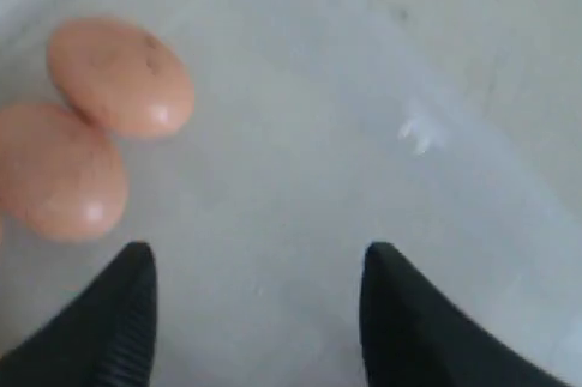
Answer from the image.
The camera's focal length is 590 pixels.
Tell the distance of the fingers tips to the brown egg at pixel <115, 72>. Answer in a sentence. The Euclidean distance from the gripper fingertips to the brown egg at pixel <115, 72> is 11.5 cm.
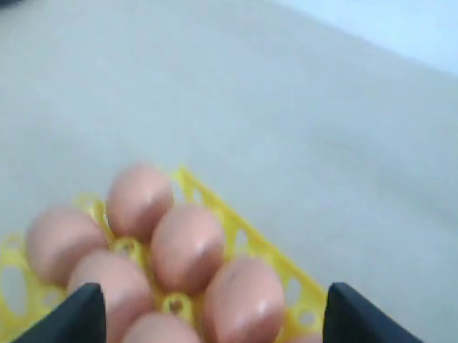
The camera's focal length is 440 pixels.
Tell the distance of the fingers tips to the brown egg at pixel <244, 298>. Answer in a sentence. The Euclidean distance from the gripper fingertips to the brown egg at pixel <244, 298> is 9.7 cm.
